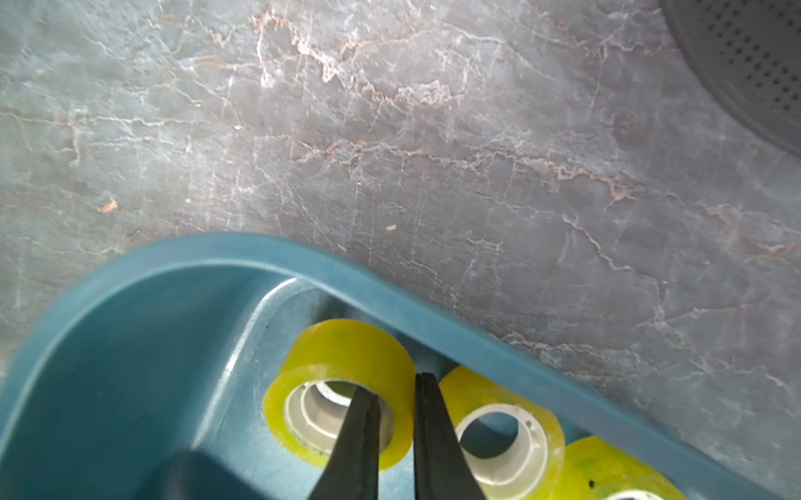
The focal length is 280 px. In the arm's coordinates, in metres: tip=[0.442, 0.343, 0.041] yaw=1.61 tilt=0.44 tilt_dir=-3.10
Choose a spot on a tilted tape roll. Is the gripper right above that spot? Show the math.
Tilted tape roll: pixel (346, 346)
Going straight down, the gripper lands at: (396, 401)
Gap right in the image ≈ -0.015 m
Gap up in the image ≈ 0.022 m
Image right, in the arm's axes = (cos(yaw), sin(yaw)) = (cos(1.61), sin(1.61)) = (-0.039, 0.999)
Image up, in the arm's axes = (-sin(yaw), cos(yaw)) = (-0.999, -0.039)
Move = gap right × image right + gap up × image up = -0.015 × (-0.039, 0.999) + 0.022 × (-0.999, -0.039) = (-0.021, -0.016) m
Target = tip + move = (0.442, 0.343) + (-0.021, -0.016) = (0.421, 0.327) m
Distance to move = √((-0.021)² + (-0.016)²) = 0.026 m
Lined up (within 0.02 m)? 0.026 ≥ 0.02, so no
